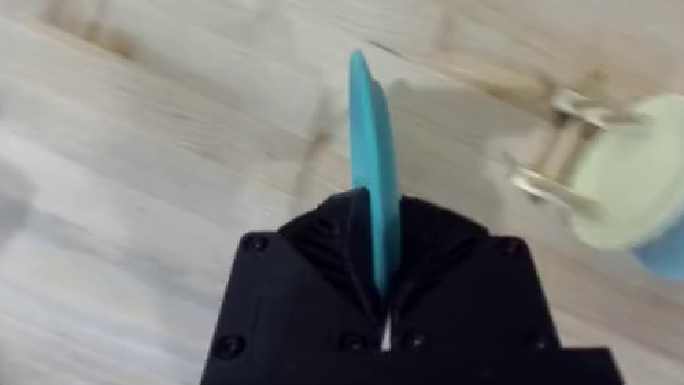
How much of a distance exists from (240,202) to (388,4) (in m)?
0.194

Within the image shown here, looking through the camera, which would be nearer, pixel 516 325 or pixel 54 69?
pixel 516 325

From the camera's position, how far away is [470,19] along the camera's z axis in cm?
37.7

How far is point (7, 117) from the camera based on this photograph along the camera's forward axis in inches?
16.14

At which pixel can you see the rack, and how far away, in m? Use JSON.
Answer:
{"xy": [557, 158], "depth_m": 0.382}

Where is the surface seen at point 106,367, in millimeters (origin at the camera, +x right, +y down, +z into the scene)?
(-192, 143, 433)

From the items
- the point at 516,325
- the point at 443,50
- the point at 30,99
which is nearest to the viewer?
the point at 516,325

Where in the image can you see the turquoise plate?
[372, 163]

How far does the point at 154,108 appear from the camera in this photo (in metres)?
0.402

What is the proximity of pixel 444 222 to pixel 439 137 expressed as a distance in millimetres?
242

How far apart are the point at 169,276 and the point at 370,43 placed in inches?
9.72

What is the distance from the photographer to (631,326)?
405 millimetres

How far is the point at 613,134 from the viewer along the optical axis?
1.170 ft

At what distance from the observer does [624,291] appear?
0.401 m

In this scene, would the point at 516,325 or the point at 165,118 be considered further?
the point at 165,118

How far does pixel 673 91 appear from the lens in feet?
1.230

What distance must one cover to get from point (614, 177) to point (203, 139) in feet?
1.008

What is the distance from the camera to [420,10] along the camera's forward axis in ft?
1.241

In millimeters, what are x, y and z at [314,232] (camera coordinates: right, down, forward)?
(-8, 12, 158)
